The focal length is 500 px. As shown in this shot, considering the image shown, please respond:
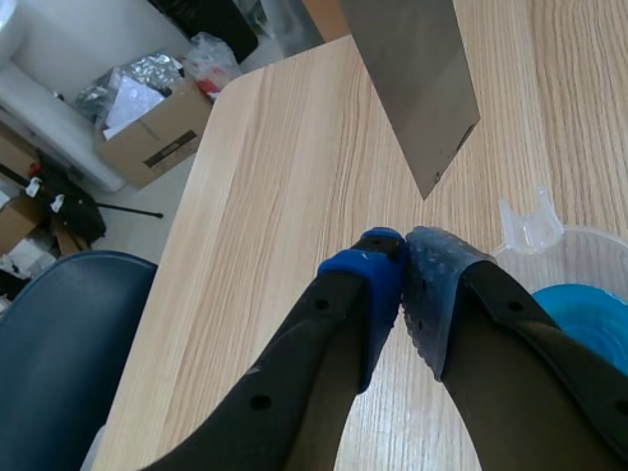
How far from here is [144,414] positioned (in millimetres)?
443

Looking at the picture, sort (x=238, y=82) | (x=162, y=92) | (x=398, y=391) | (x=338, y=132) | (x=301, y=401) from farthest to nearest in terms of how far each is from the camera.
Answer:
(x=162, y=92)
(x=238, y=82)
(x=338, y=132)
(x=398, y=391)
(x=301, y=401)

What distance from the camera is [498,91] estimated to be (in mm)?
439

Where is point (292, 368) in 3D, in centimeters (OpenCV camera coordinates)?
(-0.3, 2.0, 7.6)

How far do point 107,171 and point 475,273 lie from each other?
226.8 cm

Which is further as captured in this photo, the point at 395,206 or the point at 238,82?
the point at 238,82

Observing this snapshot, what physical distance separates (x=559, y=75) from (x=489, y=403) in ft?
1.32

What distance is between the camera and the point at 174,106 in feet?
6.46

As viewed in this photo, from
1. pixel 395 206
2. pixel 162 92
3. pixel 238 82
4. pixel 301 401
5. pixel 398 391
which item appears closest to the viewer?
pixel 301 401

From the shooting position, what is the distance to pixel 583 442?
62mm

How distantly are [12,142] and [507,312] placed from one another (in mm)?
2398

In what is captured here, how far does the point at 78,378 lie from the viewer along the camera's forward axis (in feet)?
1.70

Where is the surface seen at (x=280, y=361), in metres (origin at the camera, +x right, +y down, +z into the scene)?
(-0.005, 0.019, 0.077)

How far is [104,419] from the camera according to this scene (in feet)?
1.76

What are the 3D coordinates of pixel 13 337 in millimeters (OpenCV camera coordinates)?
(-291, 100, 505)

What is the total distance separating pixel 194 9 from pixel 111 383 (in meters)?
1.96

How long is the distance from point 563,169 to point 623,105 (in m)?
0.07

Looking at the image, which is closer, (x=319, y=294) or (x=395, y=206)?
(x=319, y=294)

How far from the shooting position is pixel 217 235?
0.53m

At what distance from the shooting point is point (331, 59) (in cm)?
60.4

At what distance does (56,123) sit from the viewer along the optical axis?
2.06 metres

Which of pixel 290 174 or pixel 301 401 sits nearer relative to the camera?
pixel 301 401

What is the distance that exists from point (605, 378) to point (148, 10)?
2.51 m
